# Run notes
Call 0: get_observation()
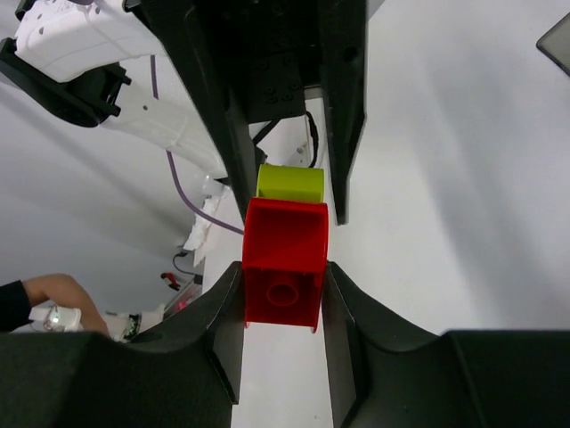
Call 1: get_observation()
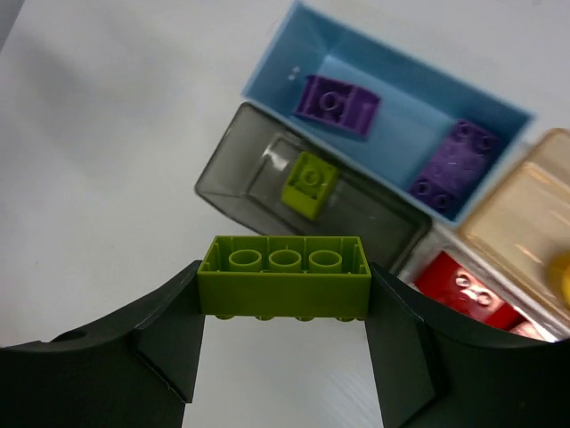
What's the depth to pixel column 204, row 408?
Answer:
33.6 cm
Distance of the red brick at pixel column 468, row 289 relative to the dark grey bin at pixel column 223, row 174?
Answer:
19.8 cm
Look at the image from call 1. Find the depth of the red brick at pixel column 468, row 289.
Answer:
22.2 cm
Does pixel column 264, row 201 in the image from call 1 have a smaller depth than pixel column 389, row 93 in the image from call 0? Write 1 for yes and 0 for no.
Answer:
1
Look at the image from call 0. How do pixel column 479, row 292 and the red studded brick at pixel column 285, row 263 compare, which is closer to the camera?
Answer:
The red studded brick at pixel column 285, row 263
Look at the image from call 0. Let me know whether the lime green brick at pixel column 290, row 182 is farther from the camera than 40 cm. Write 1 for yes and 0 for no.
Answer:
0
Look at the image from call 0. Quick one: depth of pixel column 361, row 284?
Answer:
47.0 cm
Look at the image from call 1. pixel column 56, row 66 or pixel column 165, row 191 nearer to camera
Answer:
Pixel column 165, row 191
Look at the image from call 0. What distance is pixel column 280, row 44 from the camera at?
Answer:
17.3 cm
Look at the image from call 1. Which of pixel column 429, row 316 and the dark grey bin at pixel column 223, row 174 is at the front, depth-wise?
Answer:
Pixel column 429, row 316
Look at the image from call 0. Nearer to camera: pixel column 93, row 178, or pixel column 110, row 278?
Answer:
Pixel column 93, row 178
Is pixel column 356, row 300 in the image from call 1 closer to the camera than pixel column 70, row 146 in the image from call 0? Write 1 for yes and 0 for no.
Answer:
1
